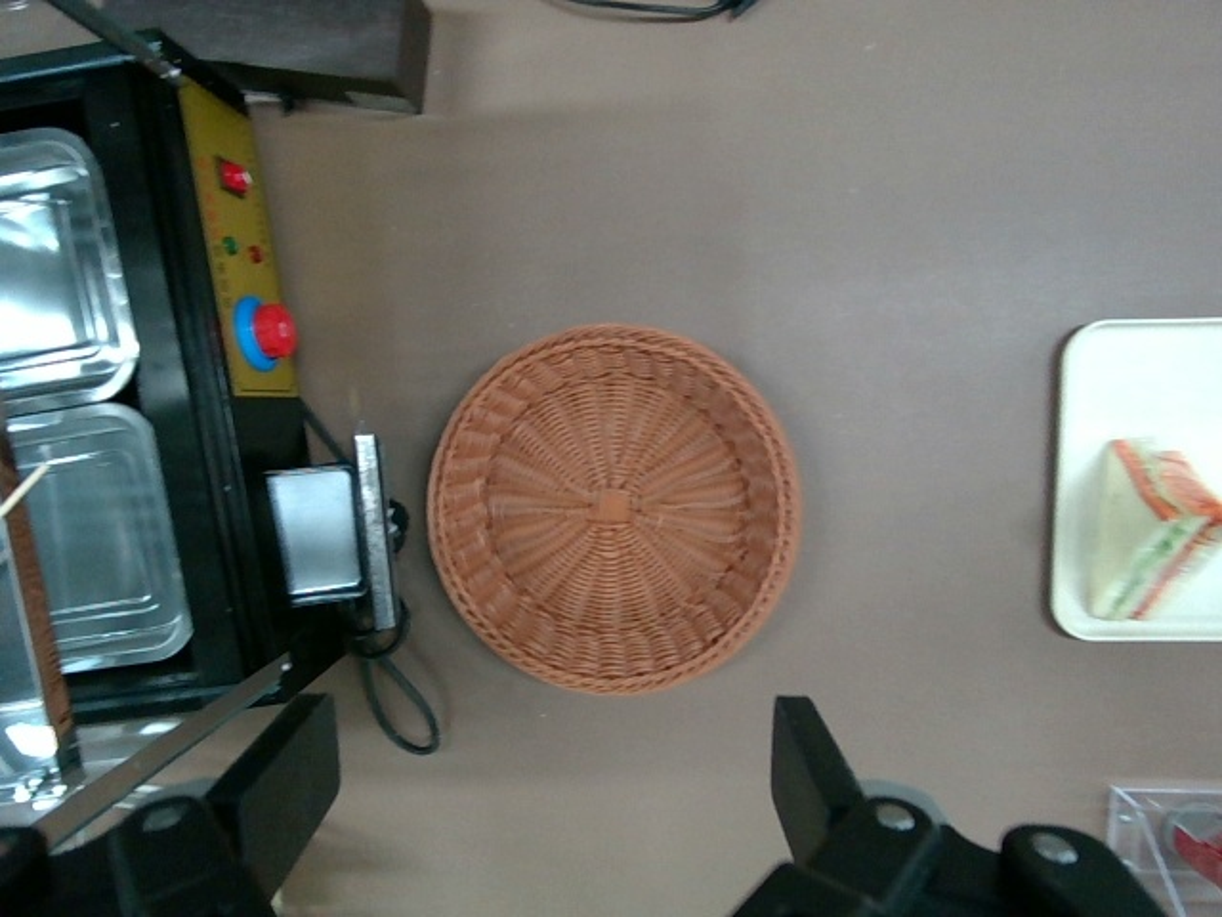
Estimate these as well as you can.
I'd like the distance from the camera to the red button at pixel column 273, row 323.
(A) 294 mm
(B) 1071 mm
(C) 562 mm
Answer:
(C) 562 mm
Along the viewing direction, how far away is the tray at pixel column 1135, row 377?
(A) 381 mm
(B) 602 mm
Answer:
(B) 602 mm
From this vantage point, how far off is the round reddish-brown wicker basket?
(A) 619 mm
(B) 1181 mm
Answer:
(A) 619 mm
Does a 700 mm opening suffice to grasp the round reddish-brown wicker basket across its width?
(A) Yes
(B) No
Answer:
(A) Yes
